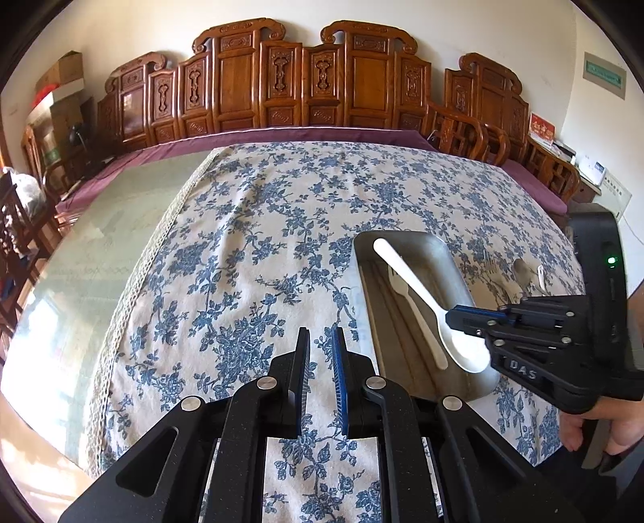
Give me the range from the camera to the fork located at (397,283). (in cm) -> 30.0 cm
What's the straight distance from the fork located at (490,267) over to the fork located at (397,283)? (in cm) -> 18.5 cm
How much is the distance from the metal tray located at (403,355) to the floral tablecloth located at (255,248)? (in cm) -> 24.0 cm
